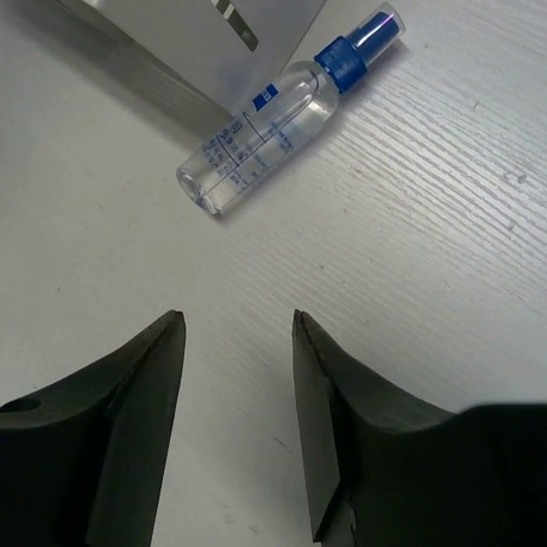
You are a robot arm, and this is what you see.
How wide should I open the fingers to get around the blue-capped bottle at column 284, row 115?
Approx. 33 millimetres
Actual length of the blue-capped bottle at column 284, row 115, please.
Approx. 131 millimetres
